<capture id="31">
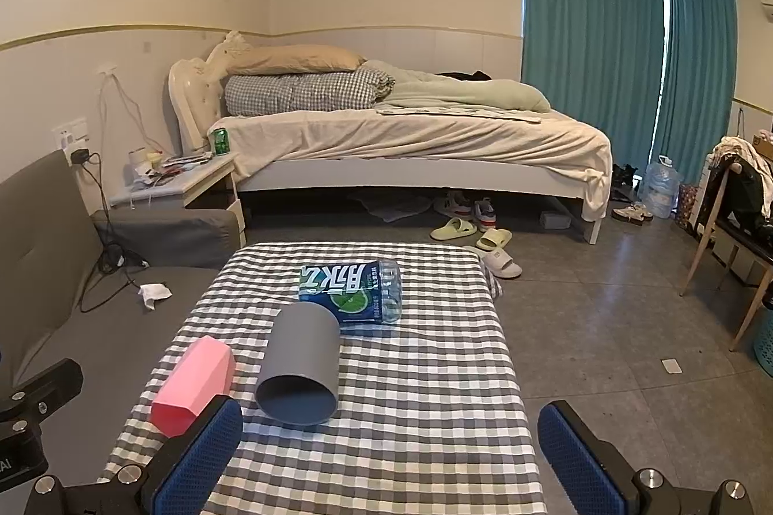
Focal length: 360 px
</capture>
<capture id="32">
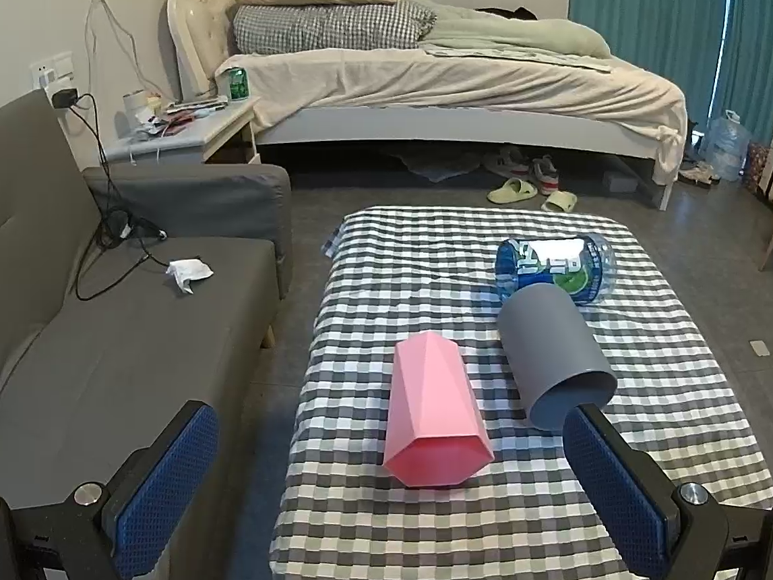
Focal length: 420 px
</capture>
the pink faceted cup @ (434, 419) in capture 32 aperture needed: 0.058 metres
